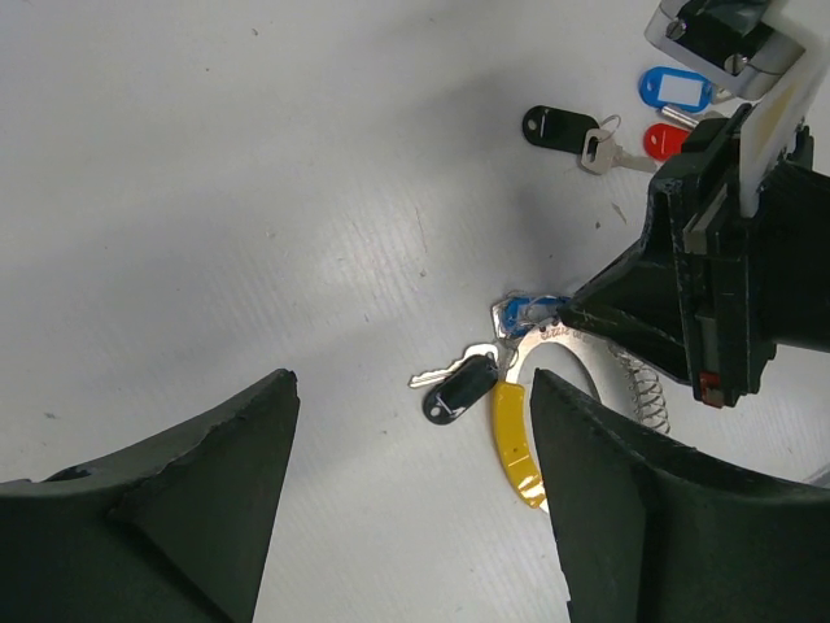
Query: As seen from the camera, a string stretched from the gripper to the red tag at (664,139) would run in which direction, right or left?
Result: Right
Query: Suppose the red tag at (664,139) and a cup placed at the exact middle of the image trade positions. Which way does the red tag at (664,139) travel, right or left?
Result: Left
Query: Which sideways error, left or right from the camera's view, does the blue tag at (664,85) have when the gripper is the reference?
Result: Right
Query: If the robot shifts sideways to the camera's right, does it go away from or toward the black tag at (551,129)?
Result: Toward
